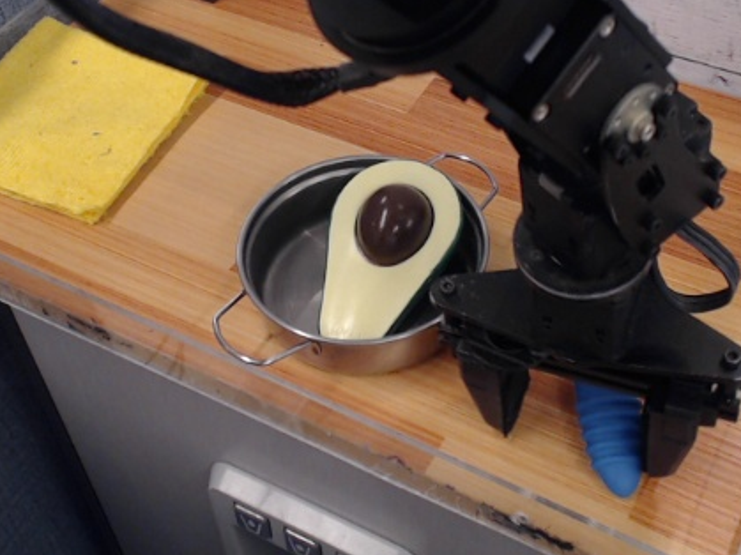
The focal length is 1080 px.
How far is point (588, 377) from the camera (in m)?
0.352
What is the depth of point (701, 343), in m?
0.328
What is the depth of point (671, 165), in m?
0.262
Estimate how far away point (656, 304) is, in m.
0.339
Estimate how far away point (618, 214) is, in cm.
26.1
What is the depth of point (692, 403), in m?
0.331
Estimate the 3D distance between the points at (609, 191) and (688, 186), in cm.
3.4
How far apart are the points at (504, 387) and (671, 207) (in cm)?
11.8
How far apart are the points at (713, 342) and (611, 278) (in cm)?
5.5
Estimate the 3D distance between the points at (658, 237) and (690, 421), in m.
0.079
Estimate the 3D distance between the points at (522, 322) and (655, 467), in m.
0.073
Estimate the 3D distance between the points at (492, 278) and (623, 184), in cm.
10.8
